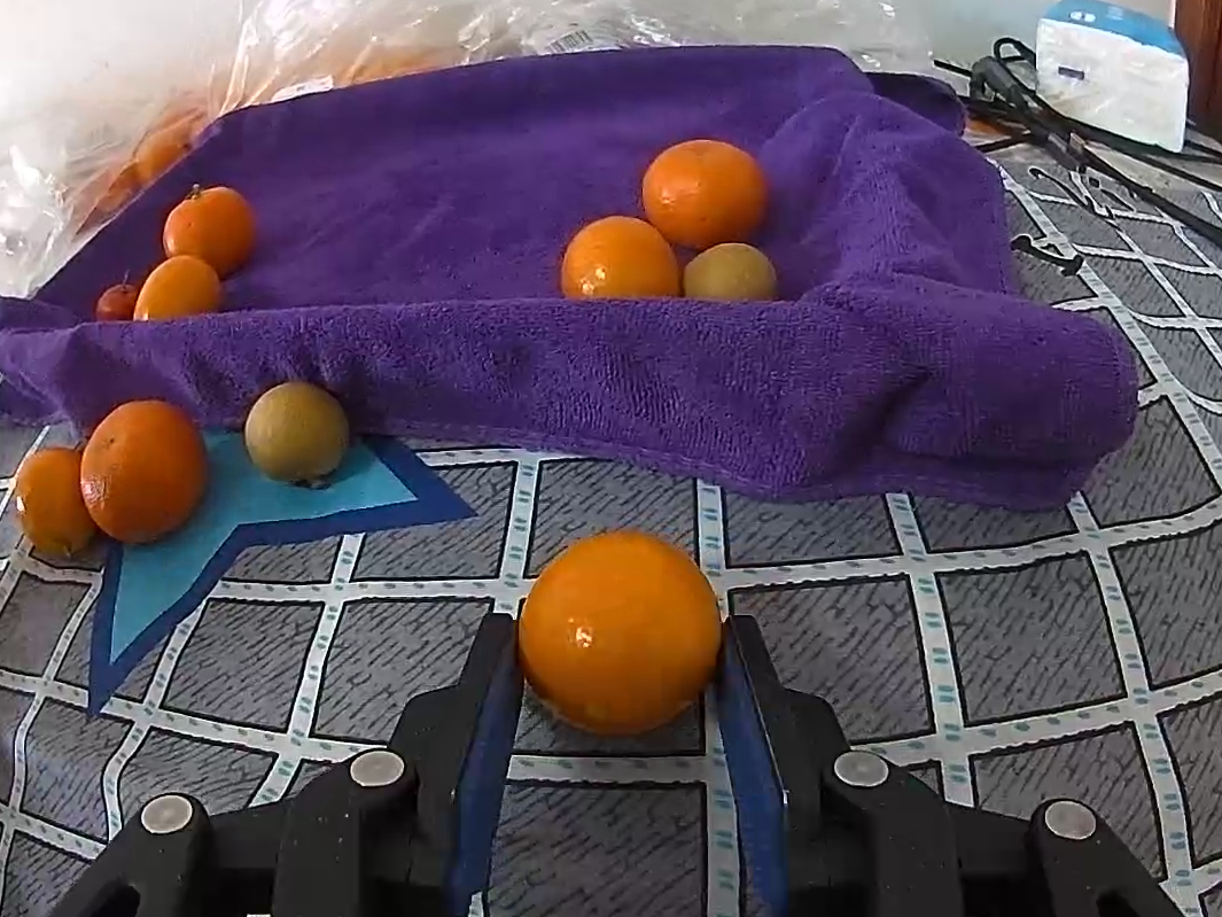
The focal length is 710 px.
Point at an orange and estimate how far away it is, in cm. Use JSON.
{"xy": [620, 624], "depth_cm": 10.4}
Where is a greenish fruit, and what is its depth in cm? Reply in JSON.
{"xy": [295, 433], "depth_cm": 16.4}
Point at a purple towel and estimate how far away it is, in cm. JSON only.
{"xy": [417, 210], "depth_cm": 26.4}
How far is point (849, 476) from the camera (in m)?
0.15
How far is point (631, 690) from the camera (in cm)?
10.2
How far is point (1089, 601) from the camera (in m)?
0.12
